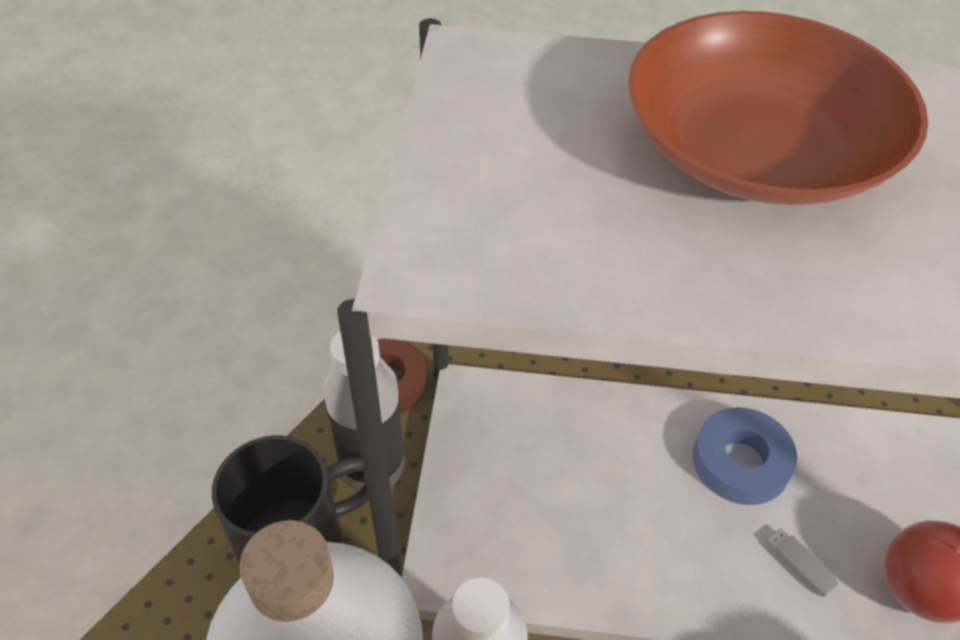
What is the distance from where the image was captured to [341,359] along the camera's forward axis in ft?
1.858

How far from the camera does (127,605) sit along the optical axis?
0.617 m

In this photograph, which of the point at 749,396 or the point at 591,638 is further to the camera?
the point at 749,396

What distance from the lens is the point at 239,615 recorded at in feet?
1.100

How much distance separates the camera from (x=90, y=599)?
50.12 inches

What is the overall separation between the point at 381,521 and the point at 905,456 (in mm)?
416

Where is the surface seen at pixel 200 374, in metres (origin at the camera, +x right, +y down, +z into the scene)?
(-0.466, 0.091, 1.518)

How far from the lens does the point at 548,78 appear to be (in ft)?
1.511

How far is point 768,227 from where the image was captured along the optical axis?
15.58 inches

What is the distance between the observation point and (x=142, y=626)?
60.8 centimetres

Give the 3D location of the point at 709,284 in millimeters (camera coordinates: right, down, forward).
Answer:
(94, -15, 374)

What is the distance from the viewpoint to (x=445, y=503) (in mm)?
650

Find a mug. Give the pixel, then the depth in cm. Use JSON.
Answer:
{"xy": [280, 489], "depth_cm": 65.0}

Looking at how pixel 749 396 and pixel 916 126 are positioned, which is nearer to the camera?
pixel 916 126

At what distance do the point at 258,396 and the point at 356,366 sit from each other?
3.796ft

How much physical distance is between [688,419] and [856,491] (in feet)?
0.422

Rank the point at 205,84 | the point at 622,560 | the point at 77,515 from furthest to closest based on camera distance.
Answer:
the point at 205,84 > the point at 77,515 > the point at 622,560

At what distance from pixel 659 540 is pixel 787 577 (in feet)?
0.289
